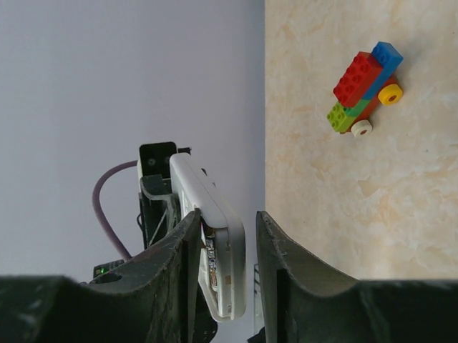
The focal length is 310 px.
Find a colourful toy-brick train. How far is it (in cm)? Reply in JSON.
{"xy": [367, 88], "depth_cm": 39.1}
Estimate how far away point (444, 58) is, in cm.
34.8
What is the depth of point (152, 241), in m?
0.269
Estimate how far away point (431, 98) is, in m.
0.364
